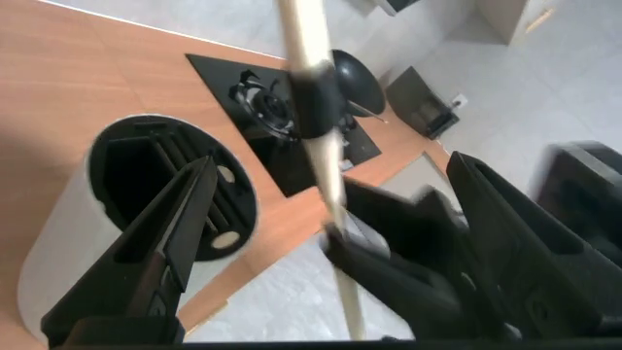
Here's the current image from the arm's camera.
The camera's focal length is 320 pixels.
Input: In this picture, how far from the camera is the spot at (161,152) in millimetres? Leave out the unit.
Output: 257
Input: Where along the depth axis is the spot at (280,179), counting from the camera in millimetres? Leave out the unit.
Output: 685
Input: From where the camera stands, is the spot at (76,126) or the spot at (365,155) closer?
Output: spot at (76,126)
